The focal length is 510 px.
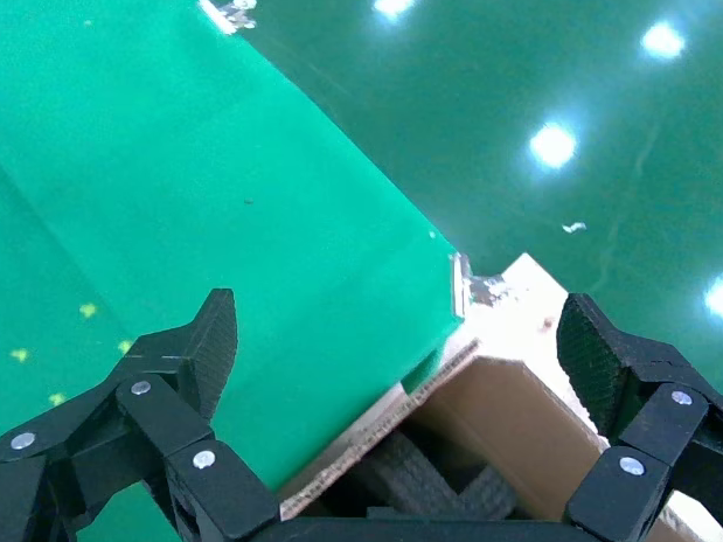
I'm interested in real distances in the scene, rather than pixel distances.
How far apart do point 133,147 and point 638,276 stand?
590 mm

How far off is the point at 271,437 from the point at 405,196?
0.30 meters

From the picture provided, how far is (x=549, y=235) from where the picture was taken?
0.58 meters

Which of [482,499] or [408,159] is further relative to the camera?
[408,159]

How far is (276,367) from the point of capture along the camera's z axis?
0.51m

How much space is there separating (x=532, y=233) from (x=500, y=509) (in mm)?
301

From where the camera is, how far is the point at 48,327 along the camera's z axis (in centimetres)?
50.1

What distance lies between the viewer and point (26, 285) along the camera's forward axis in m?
0.51

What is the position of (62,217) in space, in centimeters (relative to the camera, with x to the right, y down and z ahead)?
(-31.6, -5.6, 54.1)

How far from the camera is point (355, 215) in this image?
56.8 centimetres

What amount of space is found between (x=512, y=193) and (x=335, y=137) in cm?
21.7

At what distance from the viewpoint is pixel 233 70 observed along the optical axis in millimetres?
624

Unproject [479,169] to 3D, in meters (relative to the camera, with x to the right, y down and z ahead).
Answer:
(0.141, -0.121, 0.608)

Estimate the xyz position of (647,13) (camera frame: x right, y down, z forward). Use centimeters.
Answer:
(40.8, -36.8, 71.9)

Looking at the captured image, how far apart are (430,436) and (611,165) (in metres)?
0.41

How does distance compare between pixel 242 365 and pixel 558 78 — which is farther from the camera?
pixel 558 78

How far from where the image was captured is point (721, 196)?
0.62 m

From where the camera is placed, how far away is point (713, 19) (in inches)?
28.51

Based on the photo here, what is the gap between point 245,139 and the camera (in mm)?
592

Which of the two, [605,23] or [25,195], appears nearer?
[25,195]

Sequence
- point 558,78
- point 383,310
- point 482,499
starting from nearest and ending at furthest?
point 482,499 → point 383,310 → point 558,78

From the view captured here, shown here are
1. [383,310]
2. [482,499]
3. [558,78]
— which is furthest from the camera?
[558,78]

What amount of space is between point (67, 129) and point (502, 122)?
20.22 inches
